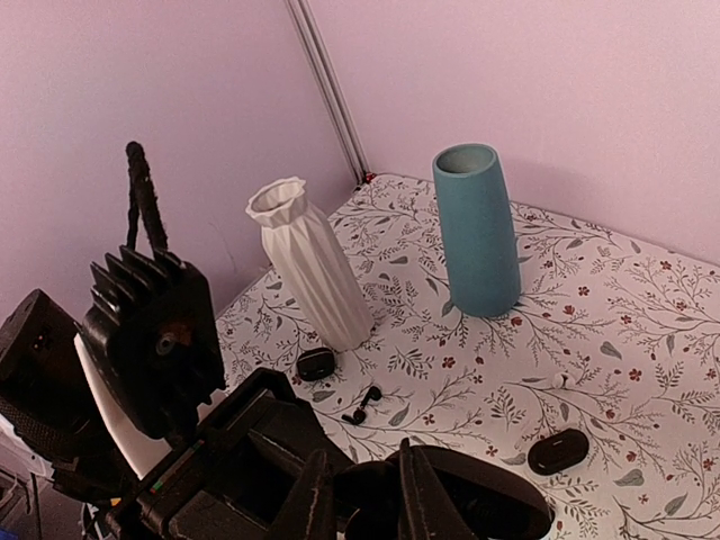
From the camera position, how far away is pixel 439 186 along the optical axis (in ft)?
1.269

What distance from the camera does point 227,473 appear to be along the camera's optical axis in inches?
4.64

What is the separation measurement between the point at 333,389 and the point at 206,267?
36.1cm

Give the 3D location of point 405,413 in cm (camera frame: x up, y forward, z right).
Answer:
(-17.3, 43.2, 5.3)

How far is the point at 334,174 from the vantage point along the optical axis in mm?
843

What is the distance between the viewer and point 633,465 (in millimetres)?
291

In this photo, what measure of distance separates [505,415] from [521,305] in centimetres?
16.0

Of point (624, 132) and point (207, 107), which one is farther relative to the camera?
point (207, 107)

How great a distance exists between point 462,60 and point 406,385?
1.558 ft

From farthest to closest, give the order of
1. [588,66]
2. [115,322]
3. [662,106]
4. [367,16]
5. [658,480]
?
[367,16]
[588,66]
[662,106]
[658,480]
[115,322]

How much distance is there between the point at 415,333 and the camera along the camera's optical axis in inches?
20.11

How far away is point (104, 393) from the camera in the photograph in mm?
99

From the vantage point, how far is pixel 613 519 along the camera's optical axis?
0.263 meters

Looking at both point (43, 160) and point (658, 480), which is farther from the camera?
point (43, 160)

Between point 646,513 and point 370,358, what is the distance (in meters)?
0.388

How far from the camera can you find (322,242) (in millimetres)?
415

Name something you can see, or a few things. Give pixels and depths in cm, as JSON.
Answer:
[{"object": "small black case", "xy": [316, 362], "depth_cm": 49.9}, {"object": "white vase", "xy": [309, 264], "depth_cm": 41.8}]

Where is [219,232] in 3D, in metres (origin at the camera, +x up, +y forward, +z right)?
(0.066, 0.685, -0.264)
